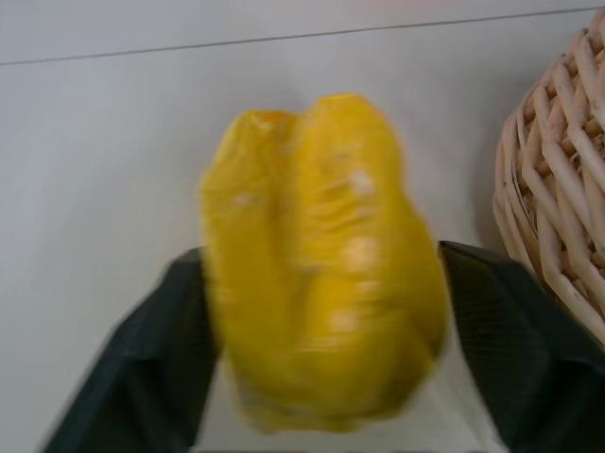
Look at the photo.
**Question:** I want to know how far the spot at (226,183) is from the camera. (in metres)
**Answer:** Roughly 0.076 m.

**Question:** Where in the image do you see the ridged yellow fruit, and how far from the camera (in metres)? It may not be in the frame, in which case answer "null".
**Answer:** (321,263), 0.070 m

